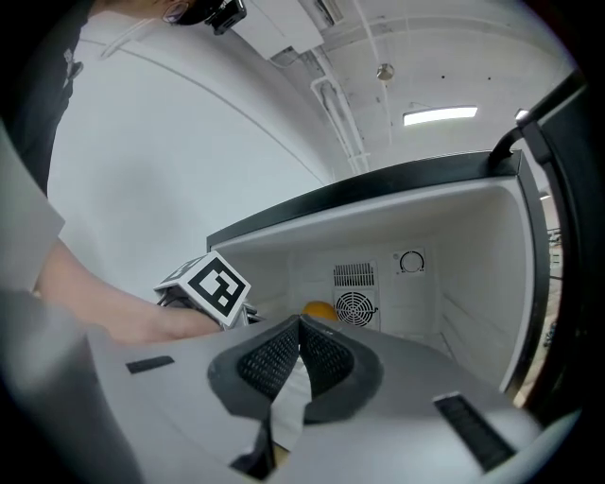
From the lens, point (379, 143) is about 232.7 centimeters away.
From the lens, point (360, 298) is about 26.6 centimeters away.
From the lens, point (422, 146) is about 217.0 centimeters away.
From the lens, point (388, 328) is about 23.3 centimeters away.
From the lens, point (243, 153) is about 68.0 centimeters away.
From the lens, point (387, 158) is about 271.4 centimeters away.
